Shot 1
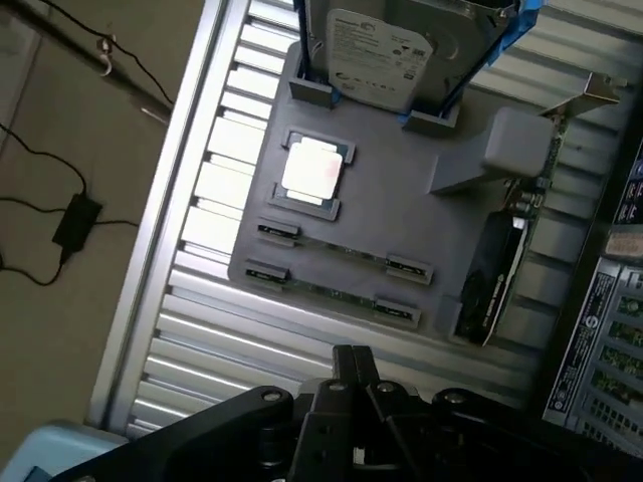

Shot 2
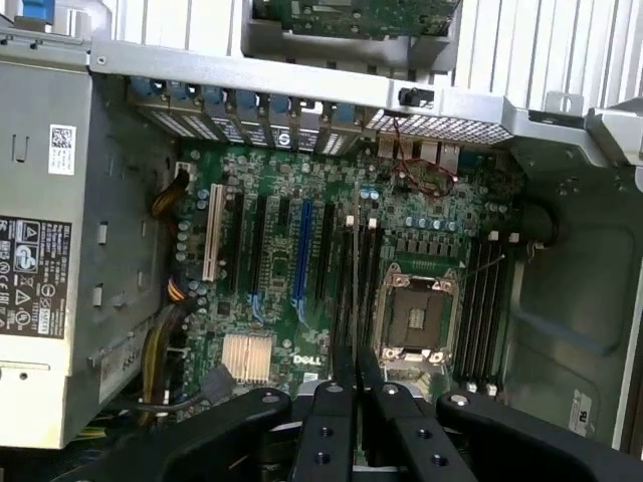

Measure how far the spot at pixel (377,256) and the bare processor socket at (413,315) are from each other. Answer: The distance is about 6.9 centimetres.
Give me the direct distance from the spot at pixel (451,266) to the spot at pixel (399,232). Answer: The distance is about 6.1 centimetres.
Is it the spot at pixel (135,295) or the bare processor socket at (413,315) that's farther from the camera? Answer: The bare processor socket at (413,315) is the farther one.
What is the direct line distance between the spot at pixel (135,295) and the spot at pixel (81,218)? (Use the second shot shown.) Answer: 10.5 centimetres
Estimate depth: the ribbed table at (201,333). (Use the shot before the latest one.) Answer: Close to 34.3 centimetres.
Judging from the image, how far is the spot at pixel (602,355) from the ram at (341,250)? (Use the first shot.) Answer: About 21.9 centimetres apart.
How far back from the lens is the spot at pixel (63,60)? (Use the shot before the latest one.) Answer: 119.0 centimetres, roughly.
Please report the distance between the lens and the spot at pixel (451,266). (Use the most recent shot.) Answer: Somewhere near 38.0 centimetres.
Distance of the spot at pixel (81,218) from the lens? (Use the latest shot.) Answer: The depth is 21.3 centimetres.
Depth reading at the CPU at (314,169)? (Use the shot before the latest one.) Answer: The camera is 31.2 centimetres from the CPU at (314,169).
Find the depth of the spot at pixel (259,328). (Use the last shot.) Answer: The depth is 37.1 centimetres.
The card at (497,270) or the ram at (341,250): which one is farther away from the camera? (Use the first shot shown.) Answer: the ram
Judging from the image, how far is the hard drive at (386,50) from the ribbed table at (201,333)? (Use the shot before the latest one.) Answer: I get 26.3 centimetres.
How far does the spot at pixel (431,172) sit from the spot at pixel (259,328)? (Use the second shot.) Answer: Just about 21.7 centimetres.
